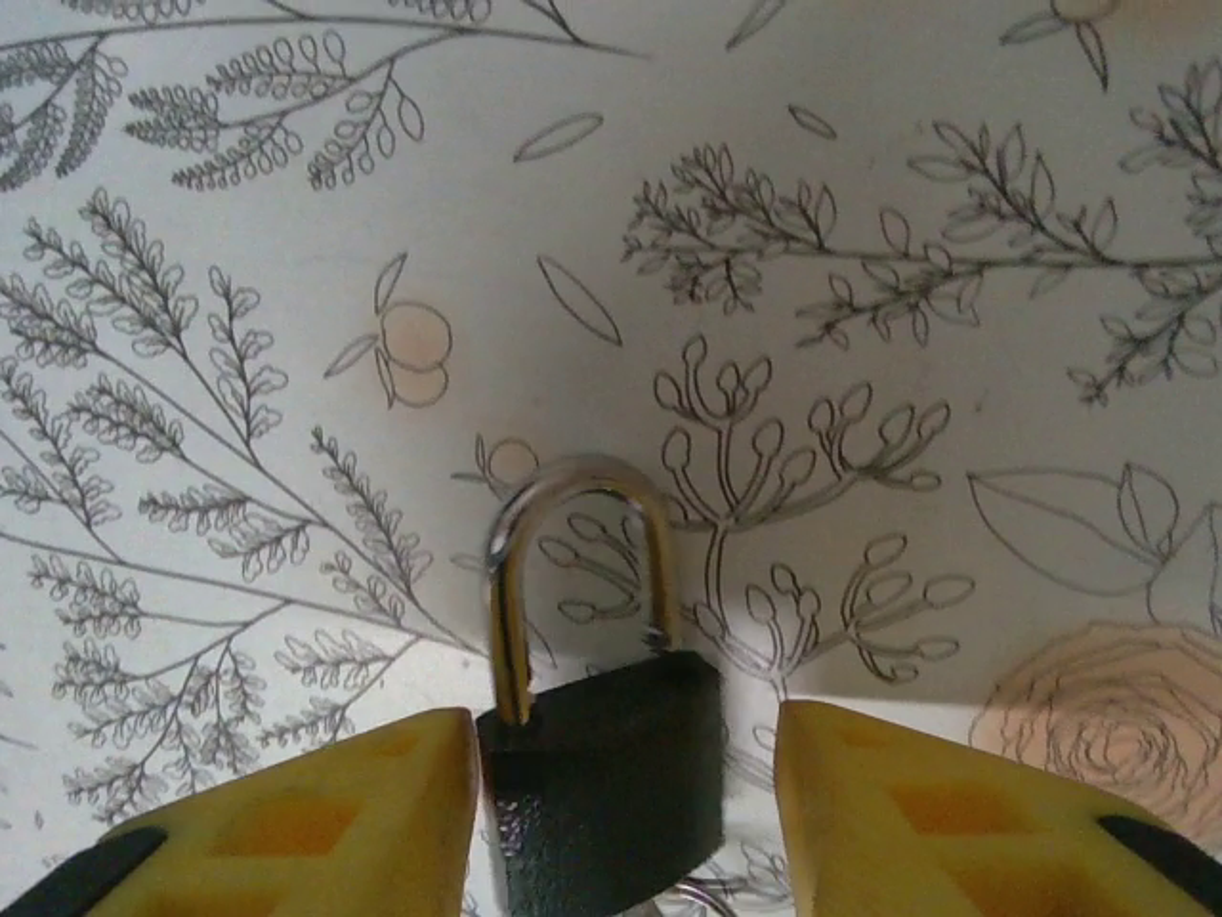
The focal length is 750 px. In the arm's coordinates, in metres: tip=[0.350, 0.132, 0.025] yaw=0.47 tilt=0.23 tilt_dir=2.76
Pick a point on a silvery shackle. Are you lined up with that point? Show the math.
Silvery shackle: at (573, 554)
Spot straight below the gripper: (626, 742)
Error right in the picture ~ -0.008 m
Error up in the picture ~ 0.019 m
Picture right, in the arm's axes = (cos(yaw), sin(yaw)) = (cos(0.47), sin(0.47)) = (0.892, 0.453)
Picture up, in the arm's axes = (-sin(yaw), cos(yaw)) = (-0.453, 0.892)
Move = error right * picture right + error up * picture up = -0.008 * (0.892, 0.453) + 0.019 * (-0.453, 0.892) = (-0.016, 0.013) m
New position = tip + move = (0.350, 0.132) + (-0.016, 0.013) = (0.334, 0.145) m
Distance to move = sqrt((-0.016)**2 + 0.013**2) = 0.021 m
Lined up (within 0.02 m)? 0.021 >= 0.02, so no
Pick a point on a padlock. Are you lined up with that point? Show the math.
Padlock: at (602, 765)
Spot straight below the gripper: (626, 742)
Error right in the picture ~ -0.002 m
Error up in the picture ~ -0.001 m
Picture right, in the arm's axes = (cos(yaw), sin(yaw)) = (cos(0.47), sin(0.47)) = (0.892, 0.453)
Picture up, in the arm's axes = (-sin(yaw), cos(yaw)) = (-0.453, 0.892)
Move = error right * picture right + error up * picture up = -0.002 * (0.892, 0.453) + (-0.001) * (-0.453, 0.892) = (-0.001, -0.002) m
New position = tip + move = (0.350, 0.132) + (-0.001, -0.002) = (0.349, 0.130) m
Distance to move = sqrt((-0.001)**2 + (-0.002)**2) = 0.002 m
Lined up (within 0.02 m)? 0.002 < 0.02, so yes
